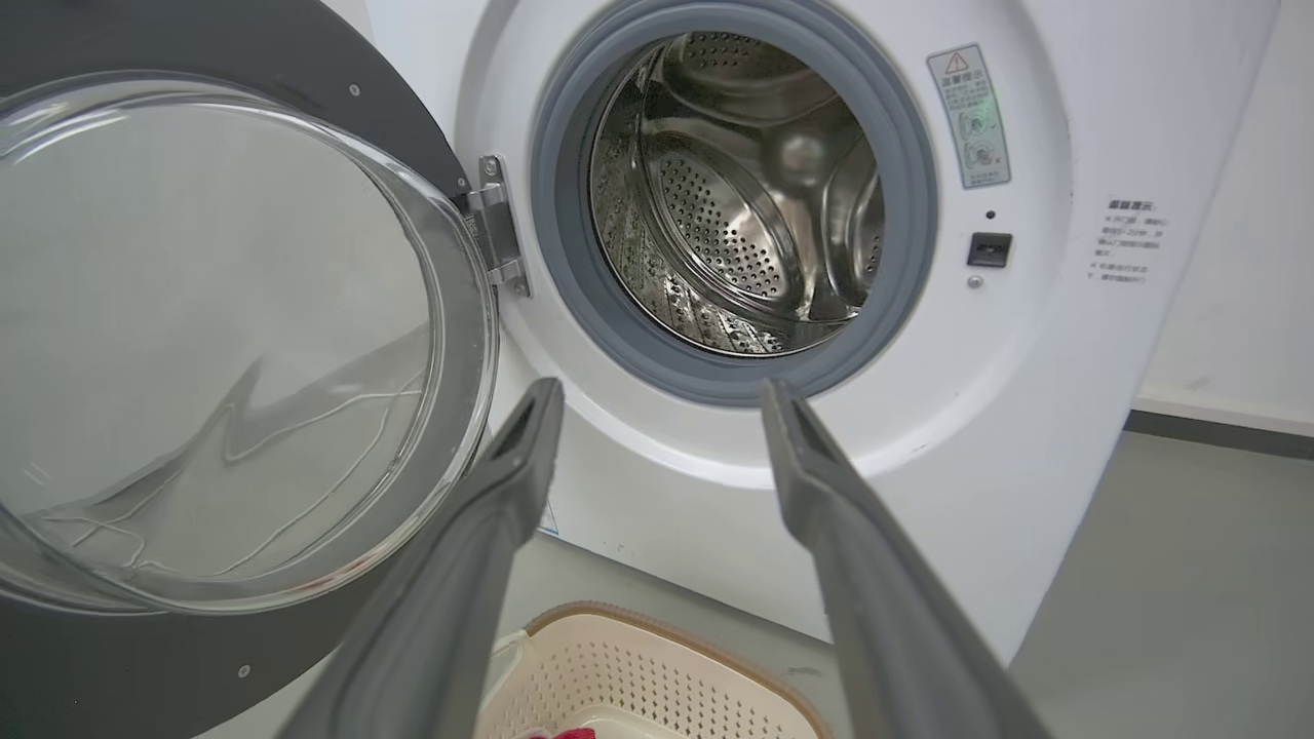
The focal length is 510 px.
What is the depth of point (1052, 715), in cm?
48.3
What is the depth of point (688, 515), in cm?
56.2
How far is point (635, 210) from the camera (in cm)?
80.0
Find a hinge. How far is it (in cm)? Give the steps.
Location: (490, 222)
Edge pixels: (479, 165), (503, 285)
Apparent size = √((503 − 479)² + (285 − 165)²) = 122 px
True size ≈ 11.4 cm
Depth = focal length × true size ÷ apparent size = 510 × 11.4 ÷ 122 = 47.7 cm
